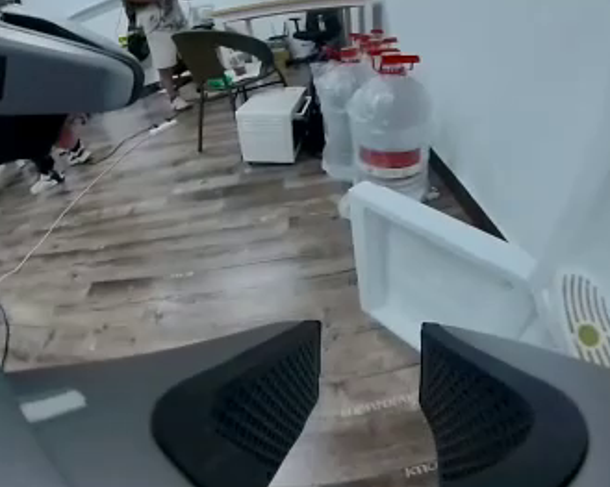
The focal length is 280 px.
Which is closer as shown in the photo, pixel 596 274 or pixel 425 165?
pixel 596 274

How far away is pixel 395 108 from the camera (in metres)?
0.66

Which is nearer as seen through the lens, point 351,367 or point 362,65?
point 351,367

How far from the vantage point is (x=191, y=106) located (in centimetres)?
232.7

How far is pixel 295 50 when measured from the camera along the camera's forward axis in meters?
3.19

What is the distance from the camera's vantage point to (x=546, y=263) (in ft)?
0.64

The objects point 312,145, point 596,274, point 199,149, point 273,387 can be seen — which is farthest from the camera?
point 199,149

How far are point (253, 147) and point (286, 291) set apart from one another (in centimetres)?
73.5

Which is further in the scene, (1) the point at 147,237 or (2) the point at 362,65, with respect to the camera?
(1) the point at 147,237

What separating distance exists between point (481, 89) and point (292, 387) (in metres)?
0.82

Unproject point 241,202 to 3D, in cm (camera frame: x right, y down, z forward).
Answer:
(-25.1, -15.6, 111.7)

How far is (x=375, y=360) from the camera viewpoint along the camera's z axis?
1.959 feet

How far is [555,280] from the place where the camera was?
0.594 feet

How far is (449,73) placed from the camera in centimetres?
72.3

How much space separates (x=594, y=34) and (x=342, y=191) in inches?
36.00

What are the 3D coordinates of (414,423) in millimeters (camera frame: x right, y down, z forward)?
(192, 360, 489)

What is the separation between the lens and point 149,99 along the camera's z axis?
9.728 ft

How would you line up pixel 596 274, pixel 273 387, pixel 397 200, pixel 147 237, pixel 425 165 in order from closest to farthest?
pixel 273 387 < pixel 596 274 < pixel 397 200 < pixel 425 165 < pixel 147 237

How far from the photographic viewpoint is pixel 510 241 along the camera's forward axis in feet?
2.03

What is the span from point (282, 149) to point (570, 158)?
1075mm

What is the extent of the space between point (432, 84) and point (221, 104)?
191.9 cm

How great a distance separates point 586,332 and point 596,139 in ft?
0.46

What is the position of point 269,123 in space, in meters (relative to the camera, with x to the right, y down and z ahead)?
(-0.165, -0.503, 1.132)
